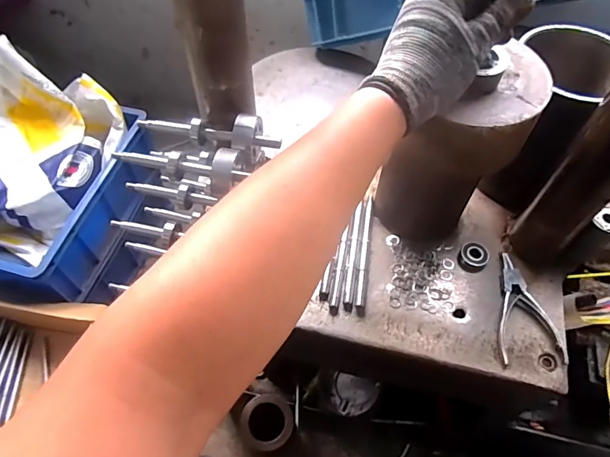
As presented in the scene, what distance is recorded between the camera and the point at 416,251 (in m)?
0.55

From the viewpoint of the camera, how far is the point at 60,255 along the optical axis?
75.6 cm

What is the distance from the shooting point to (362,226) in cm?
57.0

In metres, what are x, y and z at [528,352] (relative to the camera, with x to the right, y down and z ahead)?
(0.248, 0.138, 0.492)

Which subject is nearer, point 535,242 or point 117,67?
point 535,242

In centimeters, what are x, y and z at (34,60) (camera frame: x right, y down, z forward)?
(-76.3, -47.5, 125.2)

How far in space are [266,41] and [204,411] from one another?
3.316 ft

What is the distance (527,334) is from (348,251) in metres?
0.22

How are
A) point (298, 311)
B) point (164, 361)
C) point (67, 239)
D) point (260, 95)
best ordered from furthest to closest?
1. point (67, 239)
2. point (260, 95)
3. point (298, 311)
4. point (164, 361)

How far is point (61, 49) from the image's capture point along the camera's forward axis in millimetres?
1243

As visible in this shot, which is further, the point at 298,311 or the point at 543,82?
the point at 543,82

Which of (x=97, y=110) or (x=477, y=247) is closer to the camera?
(x=477, y=247)

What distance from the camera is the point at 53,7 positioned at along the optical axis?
1141mm

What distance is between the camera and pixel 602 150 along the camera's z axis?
1.323 feet

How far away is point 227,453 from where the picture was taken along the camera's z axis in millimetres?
825

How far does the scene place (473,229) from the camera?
577mm

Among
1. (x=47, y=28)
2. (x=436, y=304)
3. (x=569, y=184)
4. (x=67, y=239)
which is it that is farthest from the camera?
(x=47, y=28)

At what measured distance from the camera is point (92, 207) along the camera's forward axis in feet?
2.67

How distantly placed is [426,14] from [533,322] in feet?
1.20

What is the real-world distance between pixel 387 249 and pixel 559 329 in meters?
0.21

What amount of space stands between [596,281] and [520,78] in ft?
1.28

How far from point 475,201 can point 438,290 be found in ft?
0.50

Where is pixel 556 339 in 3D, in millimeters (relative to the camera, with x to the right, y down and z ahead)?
(280, 123, 493)
